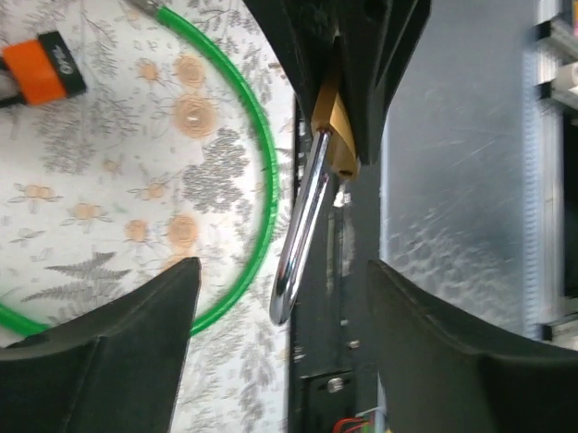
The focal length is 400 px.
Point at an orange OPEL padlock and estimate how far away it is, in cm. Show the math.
Pixel: (37, 61)
Edges: (11, 45), (32, 104)
Size in the image = √((32 - 11)² + (104 - 45)²) = 63 px
Physical size ≈ 4.2 cm
Depth = focal length × physical size / size in the image = 400 × 4.2 / 63 = 26.7 cm
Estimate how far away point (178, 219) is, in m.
0.355
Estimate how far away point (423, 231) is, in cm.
52.6
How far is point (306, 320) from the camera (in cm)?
42.4
